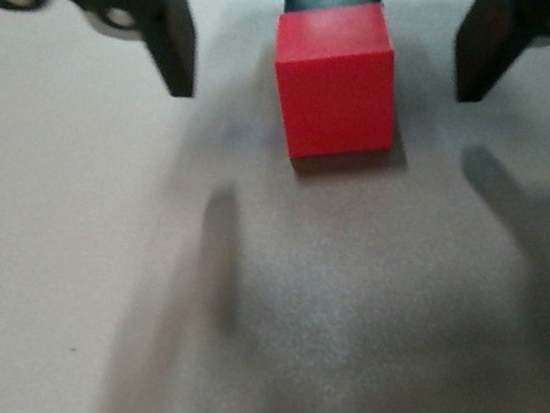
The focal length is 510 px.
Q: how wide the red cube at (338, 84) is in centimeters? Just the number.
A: 3.2
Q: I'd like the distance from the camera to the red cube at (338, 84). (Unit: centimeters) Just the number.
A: 14.2
